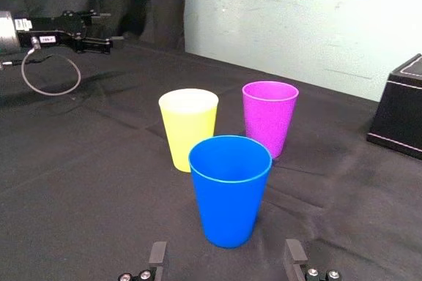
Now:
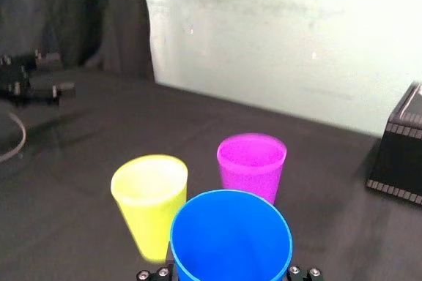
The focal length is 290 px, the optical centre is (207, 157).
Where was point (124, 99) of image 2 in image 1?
[160, 64]
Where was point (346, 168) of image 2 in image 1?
[352, 125]
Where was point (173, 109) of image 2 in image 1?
[203, 73]
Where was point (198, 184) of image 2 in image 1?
[222, 127]
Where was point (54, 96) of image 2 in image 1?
[107, 44]
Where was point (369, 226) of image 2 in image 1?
[365, 164]
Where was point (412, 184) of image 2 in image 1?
[408, 135]
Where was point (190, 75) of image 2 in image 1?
[218, 53]
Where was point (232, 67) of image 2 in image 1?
[259, 46]
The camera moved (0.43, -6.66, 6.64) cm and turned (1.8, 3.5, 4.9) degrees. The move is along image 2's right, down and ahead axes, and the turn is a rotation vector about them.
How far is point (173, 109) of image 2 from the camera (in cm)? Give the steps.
In image 1: (203, 73)
Lens distortion: small
With the camera's turn undone = (203, 73) rotated by (-1.8, -3.5, -4.9) degrees = (179, 84)
Disparity in y = 84 − 109 = -25 px
Pixels from centre = 84 − 157 = -73 px
Depth = (focal length × move down − pixels from centre × move ahead) / disparity = (290 × (-6.66) − (-73) × 6.64) / (-25) = (-1931.4 − (-484.72)) / (-25) = -1446.68 / (-25) = 57.9 cm
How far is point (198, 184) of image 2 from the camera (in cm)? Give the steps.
In image 1: (222, 127)
Lens distortion: small
With the camera's turn undone = (222, 127) rotated by (-1.8, -3.5, -4.9) degrees = (202, 136)
Disparity in y = 136 − 184 = -48 px
Pixels from centre = 136 − 157 = -21 px
Depth = (focal length × move down − pixels from centre × move ahead) / disparity = (290 × (-6.66) − (-21) × 6.64) / (-48) = (-1931.4 − (-139.44)) / (-48) = -1791.96 / (-48) = 37.3 cm
